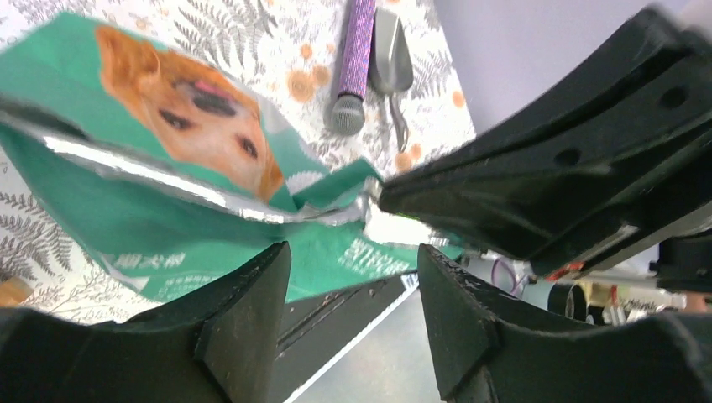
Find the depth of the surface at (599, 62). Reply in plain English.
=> Seen from the camera, the surface at (599, 62) lies at a depth of 13.3 cm.
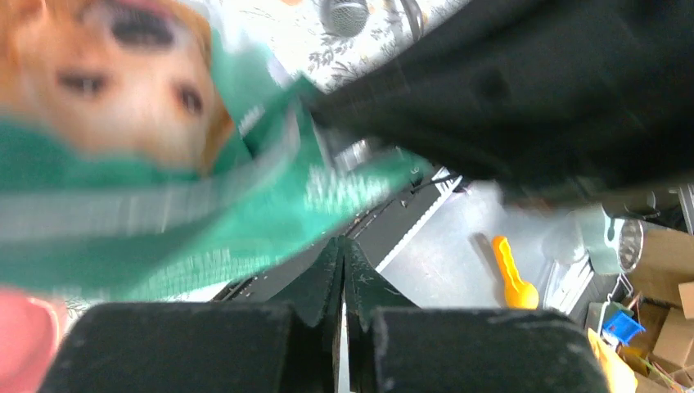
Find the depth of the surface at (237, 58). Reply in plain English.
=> Seen from the camera, the surface at (237, 58) lies at a depth of 20.7 cm.
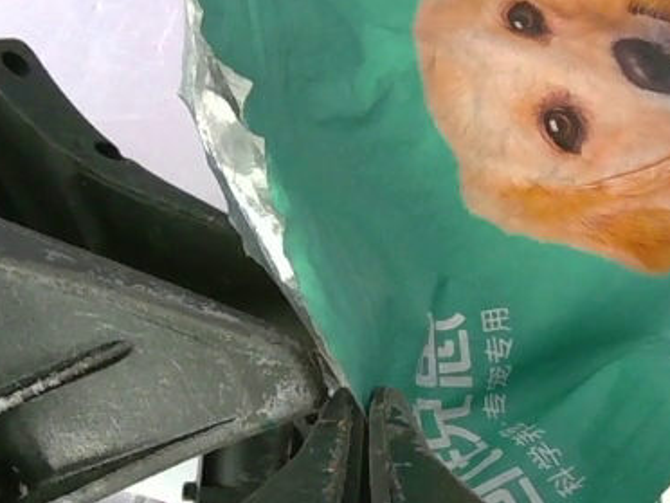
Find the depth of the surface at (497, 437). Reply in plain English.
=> Seen from the camera, the surface at (497, 437) lies at a depth of 16.8 cm.
